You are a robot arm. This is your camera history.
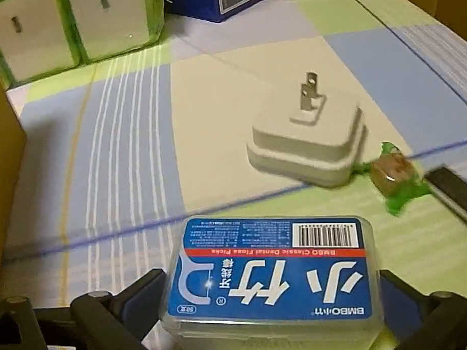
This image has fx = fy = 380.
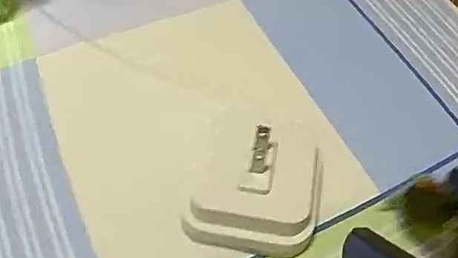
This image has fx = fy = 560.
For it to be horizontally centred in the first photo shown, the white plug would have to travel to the left.
